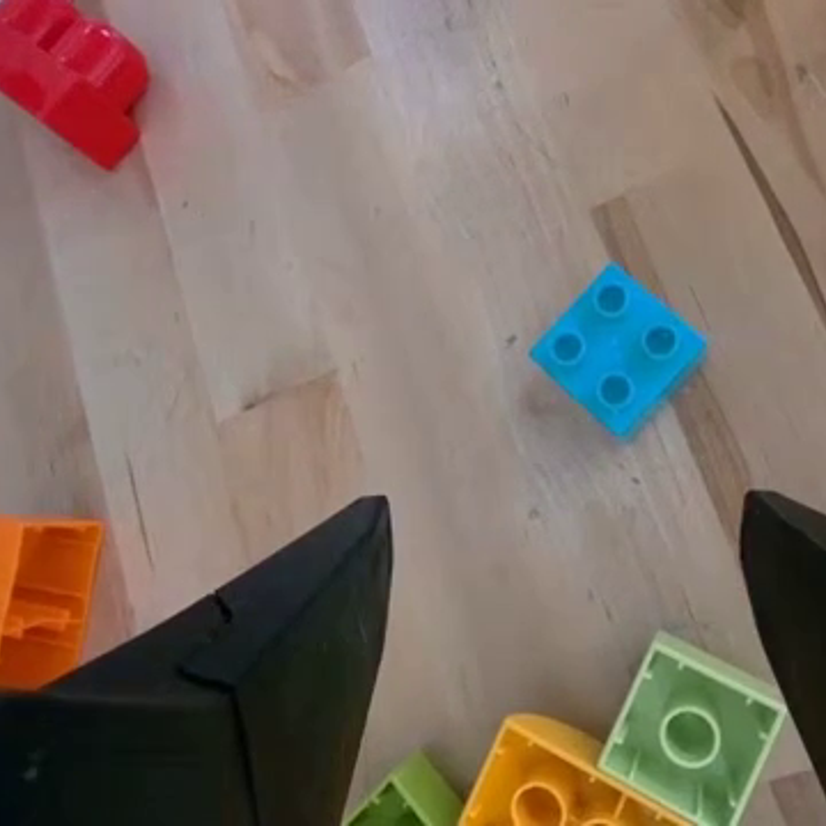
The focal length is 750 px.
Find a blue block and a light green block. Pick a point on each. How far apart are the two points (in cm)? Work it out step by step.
Blue block: at (618, 345), depth ≈ 18.4 cm
Light green block: at (691, 733), depth ≈ 16.8 cm
Gap across the image ≈ 9.0 cm
Depth gap = 18.4 − 16.8 = 1.6 cm
Distance = √(gap across the image² + depth gap²) = √(9.0² + 1.6²) = 9.1 cm
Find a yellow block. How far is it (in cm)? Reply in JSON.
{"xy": [549, 788], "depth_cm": 17.2}
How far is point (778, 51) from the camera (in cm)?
20.5
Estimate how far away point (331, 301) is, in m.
0.231
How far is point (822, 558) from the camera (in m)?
0.083
